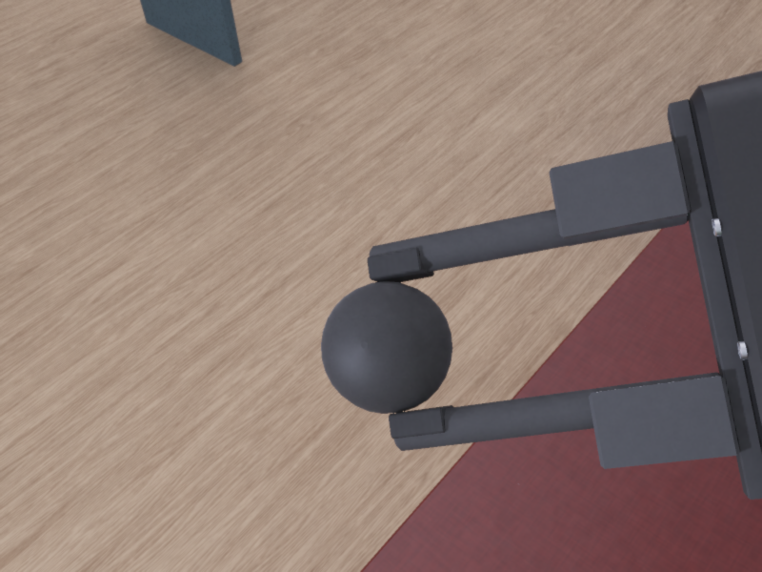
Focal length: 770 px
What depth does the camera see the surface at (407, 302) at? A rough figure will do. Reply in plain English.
Depth: 24 cm.
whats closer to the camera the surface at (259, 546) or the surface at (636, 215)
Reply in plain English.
The surface at (636, 215) is the nearer one.
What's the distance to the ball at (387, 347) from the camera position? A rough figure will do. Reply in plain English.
23 cm, roughly.
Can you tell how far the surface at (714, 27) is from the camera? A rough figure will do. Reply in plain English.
223 cm or so.
